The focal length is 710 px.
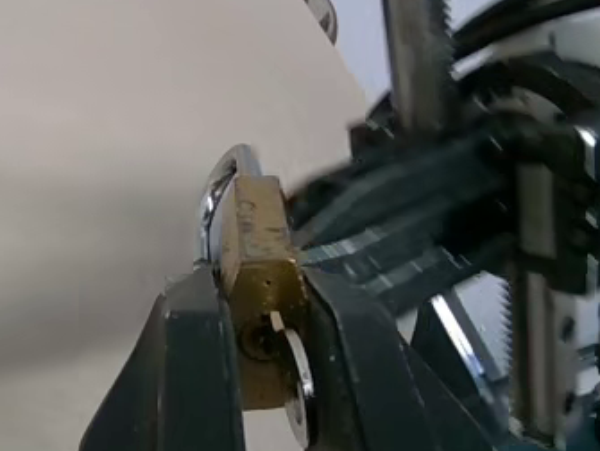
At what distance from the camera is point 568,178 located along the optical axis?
14.2cm

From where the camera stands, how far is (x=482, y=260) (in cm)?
15.5

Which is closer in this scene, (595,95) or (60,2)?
(595,95)

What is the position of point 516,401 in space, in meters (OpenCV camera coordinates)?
(0.049, 0.040, 0.168)

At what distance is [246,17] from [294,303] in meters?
0.450

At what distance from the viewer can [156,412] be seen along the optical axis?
6.5cm

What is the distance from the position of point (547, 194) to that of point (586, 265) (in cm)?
1.6

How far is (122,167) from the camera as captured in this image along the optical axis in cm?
30.9

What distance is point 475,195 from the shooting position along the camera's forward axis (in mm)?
151

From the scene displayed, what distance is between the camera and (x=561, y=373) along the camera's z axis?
15.9 cm

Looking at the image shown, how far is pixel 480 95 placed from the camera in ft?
0.539

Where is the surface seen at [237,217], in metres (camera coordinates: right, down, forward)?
(-0.009, -0.001, 0.105)

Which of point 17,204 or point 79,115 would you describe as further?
point 79,115

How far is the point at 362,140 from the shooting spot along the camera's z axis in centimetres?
16.8

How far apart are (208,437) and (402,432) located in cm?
1.8

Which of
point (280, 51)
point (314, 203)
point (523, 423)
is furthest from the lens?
point (280, 51)

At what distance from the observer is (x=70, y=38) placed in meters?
0.325

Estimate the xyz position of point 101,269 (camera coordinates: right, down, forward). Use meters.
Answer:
(-0.077, 0.017, 0.267)

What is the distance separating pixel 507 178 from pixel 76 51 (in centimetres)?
23.8

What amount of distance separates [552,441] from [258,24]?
0.419 m

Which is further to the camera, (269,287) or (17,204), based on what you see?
(17,204)

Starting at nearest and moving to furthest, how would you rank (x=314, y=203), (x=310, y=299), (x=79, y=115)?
1. (x=310, y=299)
2. (x=314, y=203)
3. (x=79, y=115)

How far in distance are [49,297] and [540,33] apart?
172 millimetres
